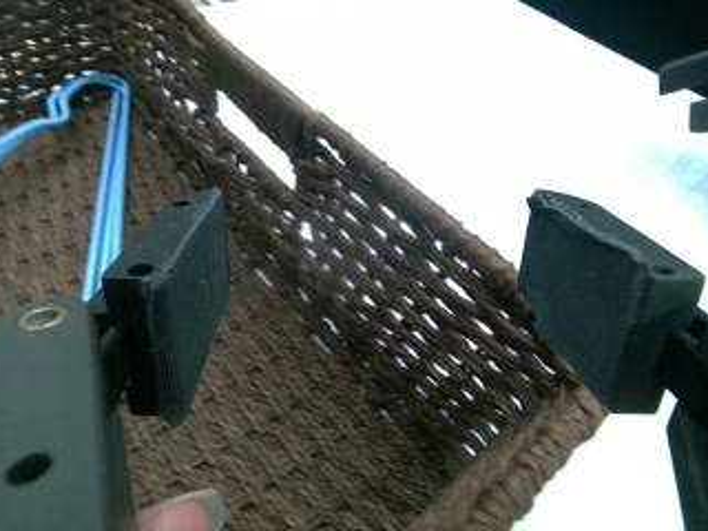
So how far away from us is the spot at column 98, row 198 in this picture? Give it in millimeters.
288mm.
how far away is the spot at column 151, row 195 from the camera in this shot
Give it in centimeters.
30.1cm.
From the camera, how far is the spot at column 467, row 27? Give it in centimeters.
55.8cm.
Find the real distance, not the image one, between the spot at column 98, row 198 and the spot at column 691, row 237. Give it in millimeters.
427mm.
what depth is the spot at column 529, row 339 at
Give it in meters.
0.154m.
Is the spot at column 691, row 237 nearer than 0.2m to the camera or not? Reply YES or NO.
NO.
